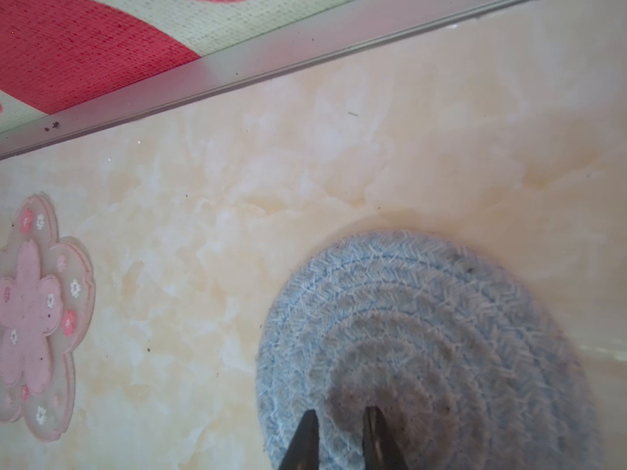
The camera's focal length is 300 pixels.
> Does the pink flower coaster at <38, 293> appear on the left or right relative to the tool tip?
Left
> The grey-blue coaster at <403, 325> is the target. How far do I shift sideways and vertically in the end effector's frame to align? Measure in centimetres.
Right by 2.1 centimetres; up by 2.6 centimetres
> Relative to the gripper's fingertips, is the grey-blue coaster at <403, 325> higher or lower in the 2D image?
Higher
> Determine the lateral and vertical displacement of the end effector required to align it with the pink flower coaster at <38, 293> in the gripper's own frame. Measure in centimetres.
Left by 20.5 centimetres; down by 2.6 centimetres
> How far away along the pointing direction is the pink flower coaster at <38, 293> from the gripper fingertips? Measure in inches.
About 4.4 inches
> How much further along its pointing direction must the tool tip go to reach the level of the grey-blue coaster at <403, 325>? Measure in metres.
About 0.014 metres
